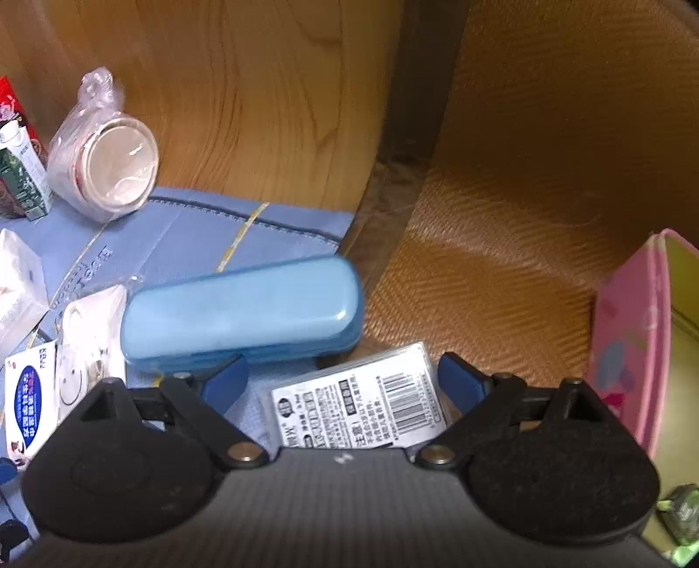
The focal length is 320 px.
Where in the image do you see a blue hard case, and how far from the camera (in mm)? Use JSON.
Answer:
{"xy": [244, 310], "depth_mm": 152}

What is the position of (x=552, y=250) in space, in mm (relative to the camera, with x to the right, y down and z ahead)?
(152, -22, 198)

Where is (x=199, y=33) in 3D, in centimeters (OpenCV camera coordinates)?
(-11.4, -20.1, 19.0)

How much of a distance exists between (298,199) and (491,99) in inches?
6.16

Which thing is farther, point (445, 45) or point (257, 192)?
point (257, 192)

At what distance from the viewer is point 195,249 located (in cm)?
21.8

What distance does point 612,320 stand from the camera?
5.18 inches

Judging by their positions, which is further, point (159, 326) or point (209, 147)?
point (209, 147)

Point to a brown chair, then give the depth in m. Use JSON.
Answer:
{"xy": [503, 261], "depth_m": 0.195}

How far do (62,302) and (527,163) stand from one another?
36.6 cm

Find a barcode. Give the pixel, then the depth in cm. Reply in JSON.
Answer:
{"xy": [407, 403], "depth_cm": 14.2}

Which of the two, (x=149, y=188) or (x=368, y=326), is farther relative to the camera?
(x=149, y=188)

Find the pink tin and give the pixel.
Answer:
(633, 350)

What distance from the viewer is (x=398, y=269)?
0.639ft

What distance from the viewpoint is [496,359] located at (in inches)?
6.37

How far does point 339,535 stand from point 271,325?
11.7 centimetres

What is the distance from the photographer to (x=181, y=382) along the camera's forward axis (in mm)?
83

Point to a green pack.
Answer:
(681,516)

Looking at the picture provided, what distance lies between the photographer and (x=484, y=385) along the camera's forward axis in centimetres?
9.0

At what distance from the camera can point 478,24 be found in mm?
127

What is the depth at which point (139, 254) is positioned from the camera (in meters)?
0.219

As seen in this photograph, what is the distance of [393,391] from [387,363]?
0.014 m
